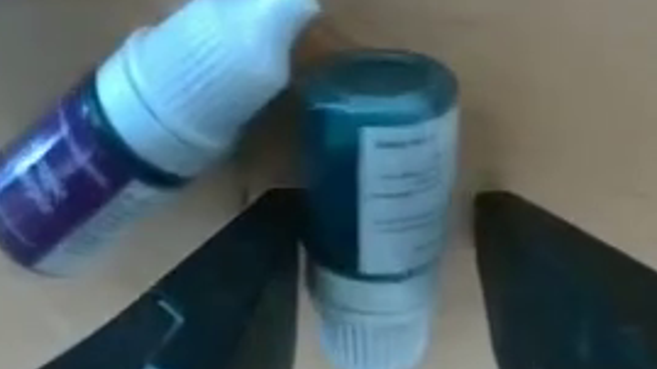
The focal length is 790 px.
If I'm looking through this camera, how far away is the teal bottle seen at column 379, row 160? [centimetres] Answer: 8.8
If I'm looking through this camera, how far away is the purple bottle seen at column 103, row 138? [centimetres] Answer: 8.8
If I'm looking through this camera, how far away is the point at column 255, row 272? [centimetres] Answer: 8.0
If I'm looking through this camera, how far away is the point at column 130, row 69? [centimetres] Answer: 8.6
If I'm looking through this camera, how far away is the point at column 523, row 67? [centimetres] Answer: 9.8
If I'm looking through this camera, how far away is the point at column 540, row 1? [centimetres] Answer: 9.4
